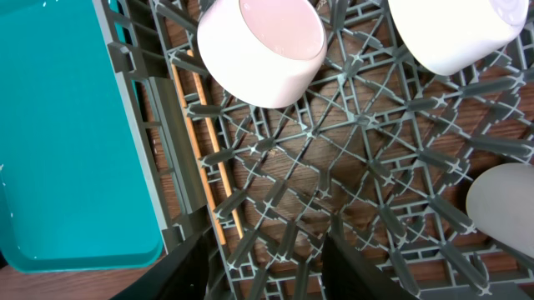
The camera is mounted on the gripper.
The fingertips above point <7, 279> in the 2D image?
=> Yep.
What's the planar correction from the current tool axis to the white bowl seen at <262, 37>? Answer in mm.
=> The gripper should go 3 mm to the left and 63 mm up.
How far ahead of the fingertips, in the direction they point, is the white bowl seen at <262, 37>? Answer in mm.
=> Close to 153 mm.
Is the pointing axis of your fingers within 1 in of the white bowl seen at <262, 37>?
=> nope
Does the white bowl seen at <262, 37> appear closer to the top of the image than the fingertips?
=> Yep.
